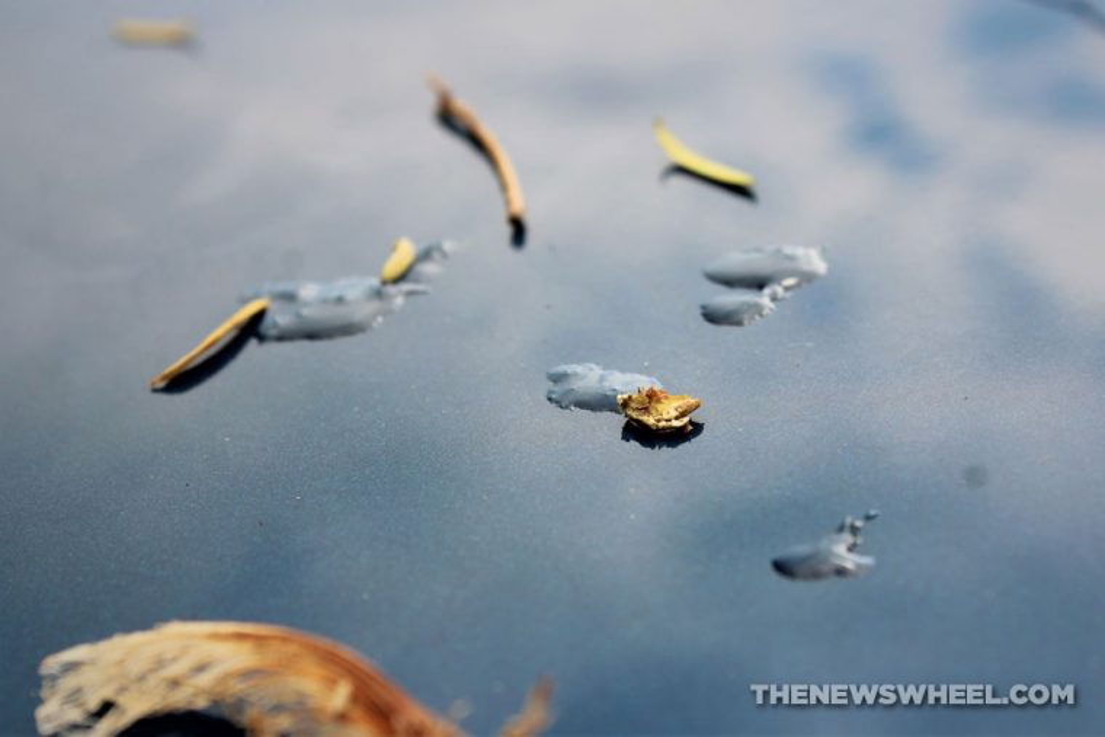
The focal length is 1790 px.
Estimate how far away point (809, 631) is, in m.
0.10
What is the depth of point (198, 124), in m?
0.14
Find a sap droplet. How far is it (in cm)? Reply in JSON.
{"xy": [592, 387], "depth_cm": 11.4}
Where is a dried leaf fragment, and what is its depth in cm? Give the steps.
Pixel: (486, 146)
Opposite edges: (434, 74), (524, 227)
Span in pixels = sqrt((524 - 434)^2 + (227 - 74)^2) = 178 px
Physical span ≈ 1.3 cm
Depth = focal length * physical span / span in pixels = 1790 * 1.3 / 178 = 13.1 cm
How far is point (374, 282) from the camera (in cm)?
12.5
